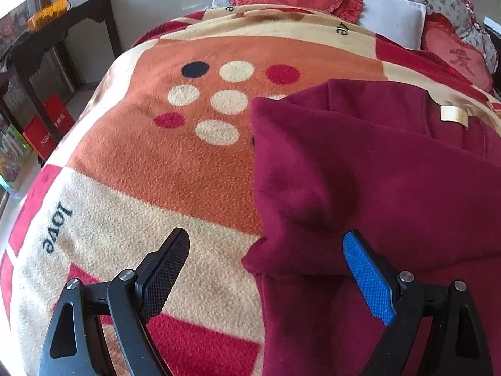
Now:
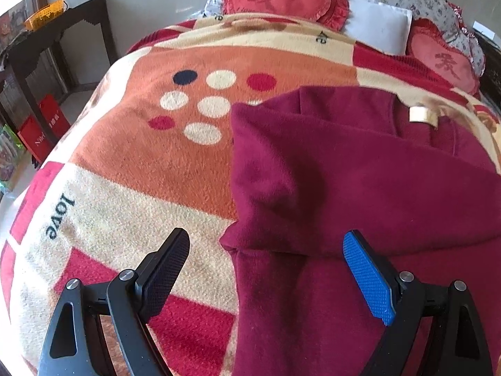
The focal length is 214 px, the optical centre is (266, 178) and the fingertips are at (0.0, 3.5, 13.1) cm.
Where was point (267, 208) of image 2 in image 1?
[295, 221]
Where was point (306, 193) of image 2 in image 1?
[338, 202]
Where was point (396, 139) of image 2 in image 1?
[431, 140]
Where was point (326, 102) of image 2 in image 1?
[357, 98]
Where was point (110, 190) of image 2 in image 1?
[111, 199]
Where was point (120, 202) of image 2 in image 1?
[122, 213]
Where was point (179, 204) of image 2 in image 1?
[192, 216]
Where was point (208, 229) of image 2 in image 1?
[227, 246]
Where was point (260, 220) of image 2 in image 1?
[288, 237]
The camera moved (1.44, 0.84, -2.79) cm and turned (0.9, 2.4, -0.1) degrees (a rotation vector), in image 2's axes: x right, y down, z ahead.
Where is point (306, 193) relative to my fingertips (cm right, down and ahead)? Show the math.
Match in image 1: (338, 202)
Lens distortion: too large to triangulate
Estimated depth: about 16.9 cm
Right of the camera = (x - centre x) * depth / focal length = (306 - 266) * 16.9 / 214 = 3.2 cm
Down from the camera = (y - centre y) * depth / focal length = (193 - 178) * 16.9 / 214 = 1.2 cm
From the fingertips = (right, down, depth) - fingertips = (3.2, 1.2, 16.9) - (0.0, 3.5, 13.1) = (3.2, -2.3, 3.8) cm
Is that point where the fingertips would close? no
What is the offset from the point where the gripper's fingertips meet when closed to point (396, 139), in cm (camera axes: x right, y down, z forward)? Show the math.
Match in image 1: (431, 140)
Lens distortion: too large to triangulate
Estimated depth: about 19.8 cm
Right of the camera: about 14.1 cm
Down from the camera: about -4.2 cm
From the fingertips = (right, down, depth) - fingertips = (14.1, -4.2, 19.8) - (0.0, 3.5, 13.1) = (14.1, -7.7, 6.7) cm
Is that point where the fingertips would close? no
